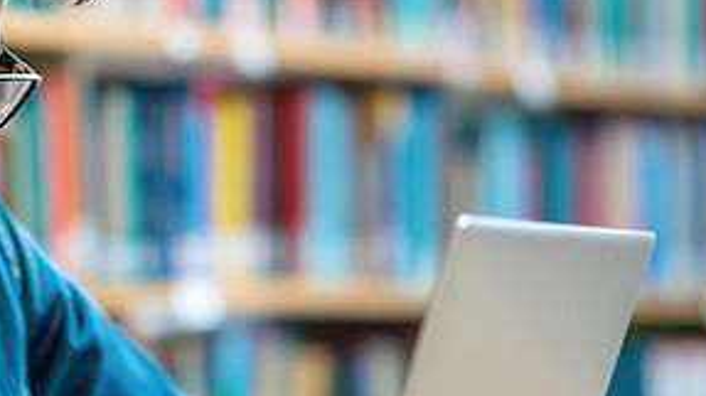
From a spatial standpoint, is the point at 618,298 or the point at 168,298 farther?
the point at 168,298

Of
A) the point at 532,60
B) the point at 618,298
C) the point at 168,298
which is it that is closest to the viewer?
the point at 618,298

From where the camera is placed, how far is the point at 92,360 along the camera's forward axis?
1.75 metres

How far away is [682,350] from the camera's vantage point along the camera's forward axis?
12.5 ft

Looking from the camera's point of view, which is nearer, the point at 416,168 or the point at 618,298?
the point at 618,298

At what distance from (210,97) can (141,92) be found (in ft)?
0.37

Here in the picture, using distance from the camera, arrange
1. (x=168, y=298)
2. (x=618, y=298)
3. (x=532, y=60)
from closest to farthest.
(x=618, y=298) → (x=168, y=298) → (x=532, y=60)

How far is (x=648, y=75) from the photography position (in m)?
3.83

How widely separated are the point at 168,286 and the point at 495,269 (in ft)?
6.29

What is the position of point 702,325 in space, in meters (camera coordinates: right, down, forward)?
(0.64, 0.23, 4.00)

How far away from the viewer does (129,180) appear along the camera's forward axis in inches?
117

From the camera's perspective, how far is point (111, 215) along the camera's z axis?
295 centimetres

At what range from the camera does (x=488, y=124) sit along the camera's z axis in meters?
3.62

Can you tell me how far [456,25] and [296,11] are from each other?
1.23 feet

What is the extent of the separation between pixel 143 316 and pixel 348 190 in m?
0.48

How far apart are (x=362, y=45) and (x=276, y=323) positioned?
447 millimetres

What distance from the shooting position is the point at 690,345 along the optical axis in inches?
151

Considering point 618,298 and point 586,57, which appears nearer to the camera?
point 618,298

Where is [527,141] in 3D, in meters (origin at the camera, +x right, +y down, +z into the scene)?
(0.29, -0.10, 3.68)

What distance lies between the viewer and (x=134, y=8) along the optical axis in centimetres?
296

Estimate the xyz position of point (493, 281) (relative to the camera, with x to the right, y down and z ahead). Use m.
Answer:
(0.07, 0.04, 1.08)

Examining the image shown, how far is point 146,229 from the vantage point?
2987 millimetres

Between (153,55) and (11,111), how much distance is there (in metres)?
1.47
